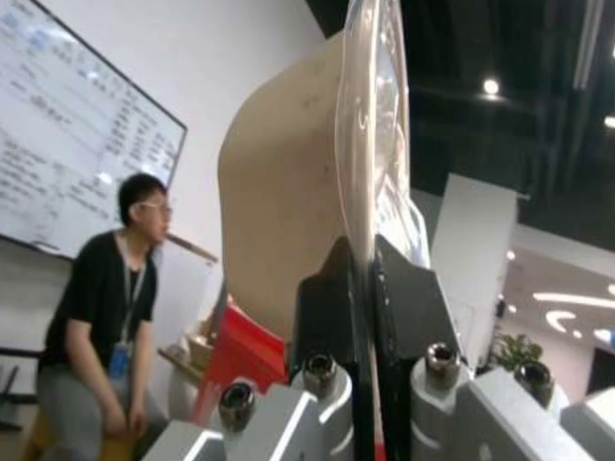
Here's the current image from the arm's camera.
Question: Distance from camera to point <181, 170>: does it exceed 2 meters?
Answer: yes

Question: Distance from camera to the container at <290, 167>: does it exceed 0.1 meters?
Answer: yes

Question: Distance from camera to point <14, 299>: does it exceed 1.6 meters?
Answer: yes

